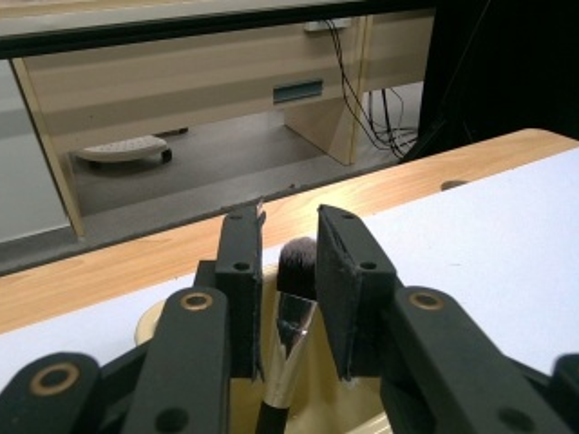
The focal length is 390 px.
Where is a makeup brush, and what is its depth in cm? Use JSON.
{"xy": [297, 299], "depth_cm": 15.7}
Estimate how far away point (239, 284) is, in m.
0.073
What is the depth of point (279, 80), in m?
1.408
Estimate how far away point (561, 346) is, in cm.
25.5
